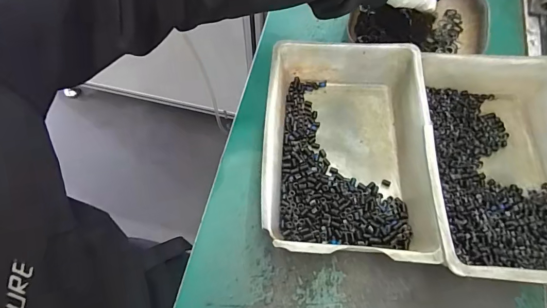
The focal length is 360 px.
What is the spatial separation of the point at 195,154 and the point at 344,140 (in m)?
0.82

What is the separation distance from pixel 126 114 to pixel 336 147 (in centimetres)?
94.8

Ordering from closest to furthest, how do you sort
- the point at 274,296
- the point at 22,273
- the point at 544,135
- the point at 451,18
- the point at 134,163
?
the point at 22,273
the point at 274,296
the point at 544,135
the point at 451,18
the point at 134,163

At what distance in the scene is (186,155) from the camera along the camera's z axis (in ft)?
3.65

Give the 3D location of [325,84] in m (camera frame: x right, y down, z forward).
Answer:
(0.057, -0.075, 0.385)

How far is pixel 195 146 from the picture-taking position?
3.675ft

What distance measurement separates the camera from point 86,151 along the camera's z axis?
1071mm

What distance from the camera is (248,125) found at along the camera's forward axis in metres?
0.37

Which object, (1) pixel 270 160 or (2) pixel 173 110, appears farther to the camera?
(2) pixel 173 110

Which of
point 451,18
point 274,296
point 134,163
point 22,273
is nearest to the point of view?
point 22,273

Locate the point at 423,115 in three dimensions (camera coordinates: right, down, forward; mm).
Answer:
(132, -34, 314)

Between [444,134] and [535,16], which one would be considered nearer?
[444,134]

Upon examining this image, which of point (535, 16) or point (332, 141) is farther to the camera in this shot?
point (535, 16)

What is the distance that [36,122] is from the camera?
236 mm

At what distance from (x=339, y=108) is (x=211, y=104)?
774 mm

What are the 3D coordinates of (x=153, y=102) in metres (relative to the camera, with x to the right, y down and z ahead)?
(-0.383, -0.166, 1.140)

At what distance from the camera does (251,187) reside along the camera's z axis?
33.6 cm

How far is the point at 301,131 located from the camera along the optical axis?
35.6 centimetres

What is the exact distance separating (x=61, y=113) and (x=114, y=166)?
0.766ft

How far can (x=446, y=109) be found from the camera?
0.36 meters

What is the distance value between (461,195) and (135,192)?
942 millimetres

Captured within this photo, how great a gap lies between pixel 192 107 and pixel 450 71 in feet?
2.93

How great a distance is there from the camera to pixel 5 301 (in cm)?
17.5
